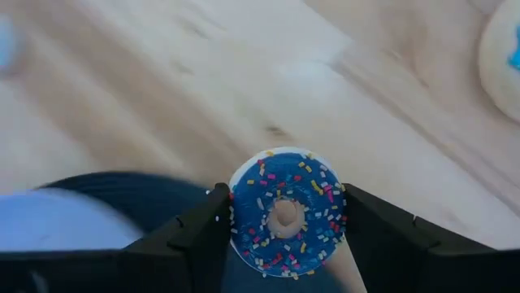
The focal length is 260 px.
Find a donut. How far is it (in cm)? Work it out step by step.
Pixel: (289, 203)
Opposite edges: (286, 147), (290, 276)
Size in pixels = √((290 - 286)² + (276 - 147)²) = 129 px
Physical size ≈ 4.5 cm
Distance = focal length × physical size / size in pixels = 260 × 4.5 / 129 = 9.1 cm
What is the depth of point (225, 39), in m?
0.171
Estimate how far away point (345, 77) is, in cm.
16.1
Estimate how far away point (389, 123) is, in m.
0.158
